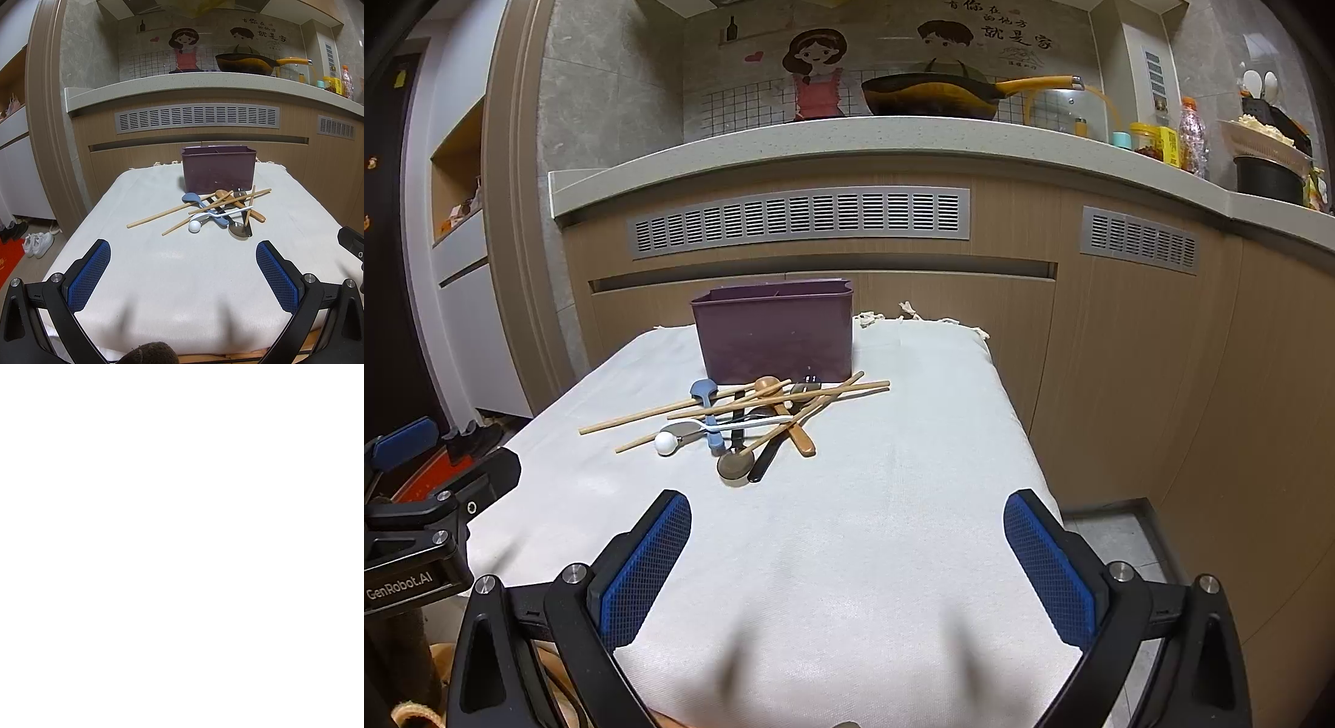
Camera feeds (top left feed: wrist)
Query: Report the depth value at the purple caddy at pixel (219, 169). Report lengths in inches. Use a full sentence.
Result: The depth of the purple caddy at pixel (219, 169) is 15.8 in.
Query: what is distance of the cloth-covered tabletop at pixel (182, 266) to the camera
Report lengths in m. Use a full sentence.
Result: Looking through the camera, the cloth-covered tabletop at pixel (182, 266) is about 0.234 m away.
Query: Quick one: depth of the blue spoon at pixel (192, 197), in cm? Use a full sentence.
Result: The camera is separated from the blue spoon at pixel (192, 197) by 38.9 cm.
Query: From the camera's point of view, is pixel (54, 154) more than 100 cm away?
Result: no
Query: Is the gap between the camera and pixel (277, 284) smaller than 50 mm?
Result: no
